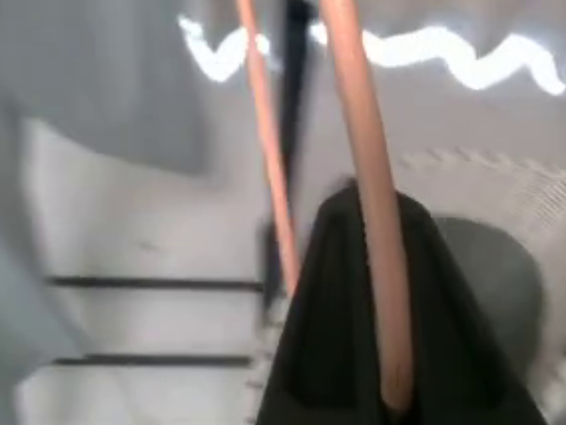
Input: the depth at the point at column 54, row 394?
(a) 108.6 cm
(b) 75.1 cm
(c) 156.9 cm
Output: (a) 108.6 cm
Input: Which is the closer of the two, the point at column 501, row 120 or the point at column 12, row 84?
(a) the point at column 501, row 120
(b) the point at column 12, row 84
Output: (b) the point at column 12, row 84
Input: Along the viewing direction, how far away is the point at column 114, row 384?
(a) 109.5 cm
(b) 213.0 cm
Output: (a) 109.5 cm
Input: For this image, is the camera closer to the point at column 216, row 404 or not, when compared with the point at column 523, row 78?
(a) Yes
(b) No
Output: (a) Yes
Input: What's the distance from my viewpoint to the point at column 176, row 212?
(a) 124.3 cm
(b) 68.2 cm
(c) 37.4 cm
(d) 20.5 cm
Output: (a) 124.3 cm
